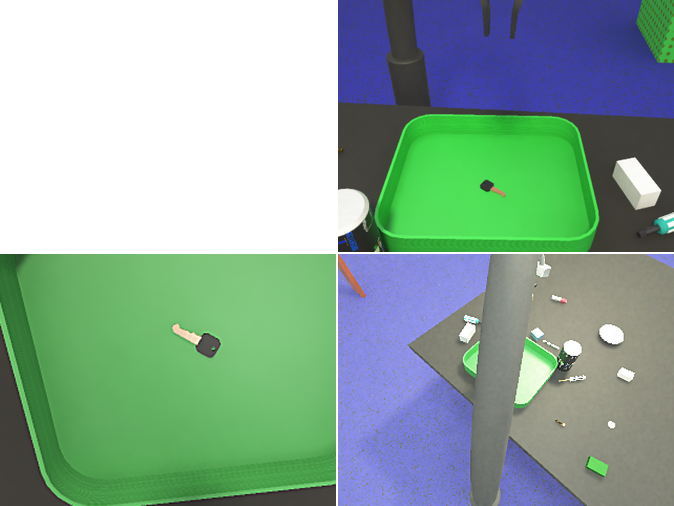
### Are the camera and the tray at (x=227, y=281) separated by more than 53 cm? Yes or no?
no

### Tell me how far into the scene the surface at (x=158, y=258) sits, measured from the camera. (in centimetres) Number only.
33.3

### How far into the scene is the surface at (x=229, y=375), counting from the camera? (in centimetres) Number only.
36.4

